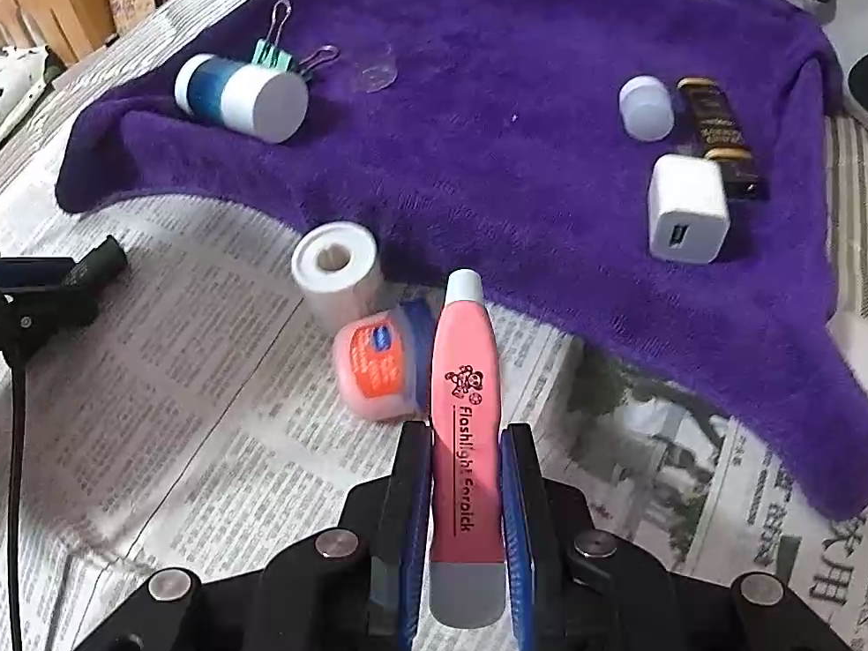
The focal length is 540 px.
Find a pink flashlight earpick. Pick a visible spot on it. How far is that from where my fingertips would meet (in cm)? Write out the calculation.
Where the fingertips would meet: pixel (470, 450), depth ≈ 12.9 cm
Pink flashlight earpick: pixel (466, 434), depth ≈ 11.8 cm
Ahead = object depth - fingertip depth = 11.8 - 12.9 = -1.1 cm
Right of the fingertips ≈ -0.1 cm
Down from the fingertips ≈ -0.7 cm
Straight-line distance = sqrt(ahead^2 + right^2 + down^2) = sqrt((-1.1)^2 + (-0.1)^2 + (-0.7)^2) = 1.3 cm
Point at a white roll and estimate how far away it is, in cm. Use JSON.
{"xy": [336, 271], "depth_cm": 18.1}
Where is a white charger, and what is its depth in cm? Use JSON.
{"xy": [689, 209], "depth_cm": 17.1}
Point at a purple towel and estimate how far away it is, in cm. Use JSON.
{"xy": [508, 125], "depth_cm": 24.0}
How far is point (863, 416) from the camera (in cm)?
12.6
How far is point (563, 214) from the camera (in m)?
0.208
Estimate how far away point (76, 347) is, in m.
0.195
